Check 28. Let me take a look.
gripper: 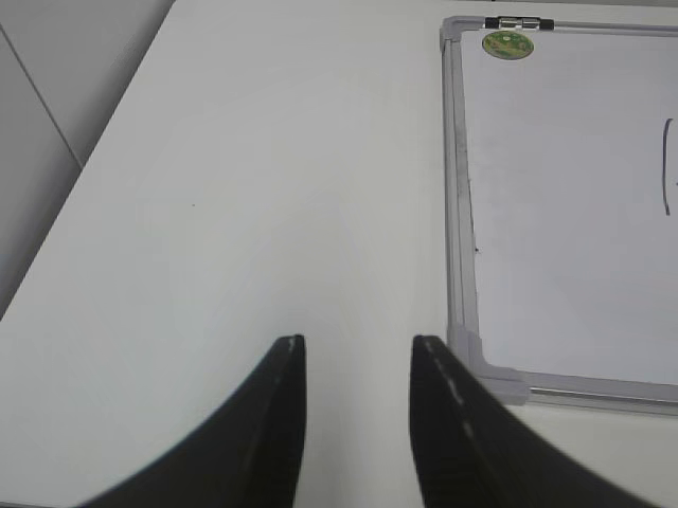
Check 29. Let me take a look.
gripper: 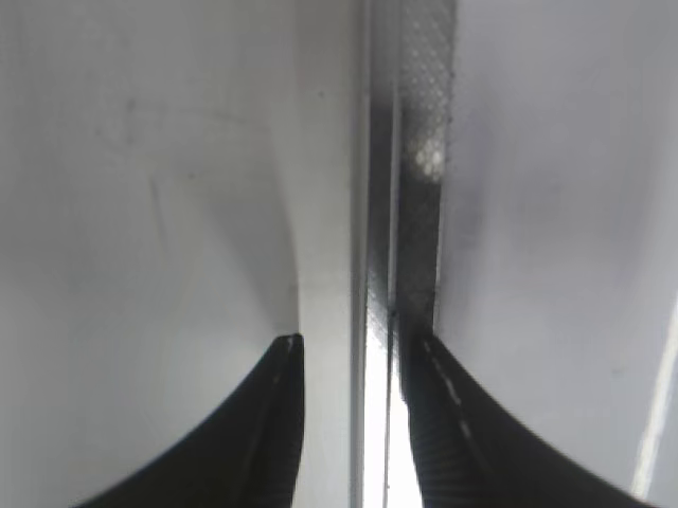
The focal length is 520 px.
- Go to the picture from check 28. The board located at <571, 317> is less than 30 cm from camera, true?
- no
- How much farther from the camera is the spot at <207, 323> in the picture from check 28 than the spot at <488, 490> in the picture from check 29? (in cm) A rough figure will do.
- 29 cm
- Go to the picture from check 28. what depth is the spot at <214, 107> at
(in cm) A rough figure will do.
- about 50 cm
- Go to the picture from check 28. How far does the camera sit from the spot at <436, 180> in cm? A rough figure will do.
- about 45 cm
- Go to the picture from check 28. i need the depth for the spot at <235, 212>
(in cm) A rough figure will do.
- about 42 cm
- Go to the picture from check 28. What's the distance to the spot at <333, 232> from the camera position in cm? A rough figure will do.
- about 41 cm
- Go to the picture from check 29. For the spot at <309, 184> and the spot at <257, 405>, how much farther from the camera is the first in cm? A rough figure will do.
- about 2 cm
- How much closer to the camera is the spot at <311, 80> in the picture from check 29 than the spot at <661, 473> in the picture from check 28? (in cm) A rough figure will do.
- 20 cm
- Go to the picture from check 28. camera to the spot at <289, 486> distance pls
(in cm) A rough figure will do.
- about 10 cm
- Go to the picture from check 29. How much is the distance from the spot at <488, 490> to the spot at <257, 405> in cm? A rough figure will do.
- about 4 cm
